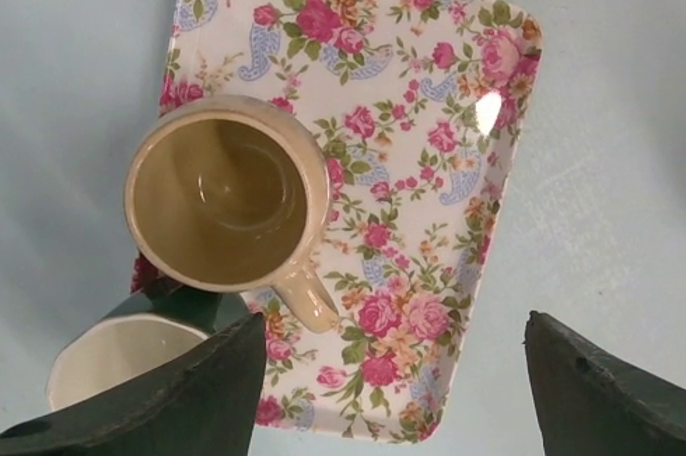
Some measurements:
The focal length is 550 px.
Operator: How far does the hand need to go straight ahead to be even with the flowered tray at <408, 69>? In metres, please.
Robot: 0.224m
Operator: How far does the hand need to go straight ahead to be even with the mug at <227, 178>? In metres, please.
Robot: 0.159m
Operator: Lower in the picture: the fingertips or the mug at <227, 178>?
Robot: the fingertips
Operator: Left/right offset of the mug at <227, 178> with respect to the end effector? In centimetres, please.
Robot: 10.0cm to the left
